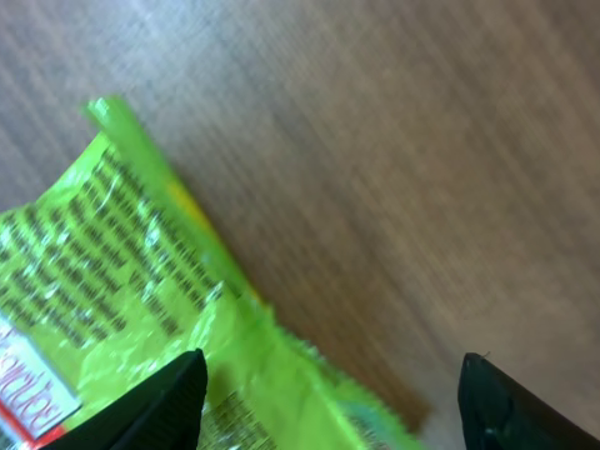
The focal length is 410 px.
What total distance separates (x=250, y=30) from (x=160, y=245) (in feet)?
0.25

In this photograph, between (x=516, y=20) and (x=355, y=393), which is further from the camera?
(x=516, y=20)

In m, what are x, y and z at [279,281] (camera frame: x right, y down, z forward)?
(-0.006, 0.018, 0.131)

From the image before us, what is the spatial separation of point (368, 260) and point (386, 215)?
0.02 meters

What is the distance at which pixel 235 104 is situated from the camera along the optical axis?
5.25 inches

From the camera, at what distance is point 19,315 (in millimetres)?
107

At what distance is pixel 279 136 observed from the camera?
5.25 inches

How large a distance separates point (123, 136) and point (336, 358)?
0.09 meters

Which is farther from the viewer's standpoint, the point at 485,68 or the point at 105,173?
the point at 485,68

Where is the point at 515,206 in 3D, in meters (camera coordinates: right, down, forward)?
(0.075, -0.006, 0.135)

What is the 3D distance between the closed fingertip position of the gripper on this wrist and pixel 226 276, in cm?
3.8

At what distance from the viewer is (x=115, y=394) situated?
107 mm

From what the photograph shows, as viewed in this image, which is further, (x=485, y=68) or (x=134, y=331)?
(x=485, y=68)

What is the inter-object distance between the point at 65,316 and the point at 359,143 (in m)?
0.10

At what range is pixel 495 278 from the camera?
5.23 inches

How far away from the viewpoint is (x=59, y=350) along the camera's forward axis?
107 millimetres

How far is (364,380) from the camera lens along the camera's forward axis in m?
0.13

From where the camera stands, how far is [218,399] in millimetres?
108

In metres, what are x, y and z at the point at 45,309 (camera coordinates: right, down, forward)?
(-0.064, 0.021, 0.107)

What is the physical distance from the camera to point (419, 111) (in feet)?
0.44

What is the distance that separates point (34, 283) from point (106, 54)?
0.07 metres

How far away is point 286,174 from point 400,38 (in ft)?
0.20

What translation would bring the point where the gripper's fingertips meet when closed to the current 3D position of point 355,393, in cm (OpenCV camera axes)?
(0.9, 1.4, 2.1)

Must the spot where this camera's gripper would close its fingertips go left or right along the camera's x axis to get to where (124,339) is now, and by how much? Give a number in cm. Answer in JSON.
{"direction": "left", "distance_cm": 5.3}

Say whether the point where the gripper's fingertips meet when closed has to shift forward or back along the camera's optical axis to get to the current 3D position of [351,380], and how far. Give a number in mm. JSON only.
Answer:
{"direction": "forward", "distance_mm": 35}
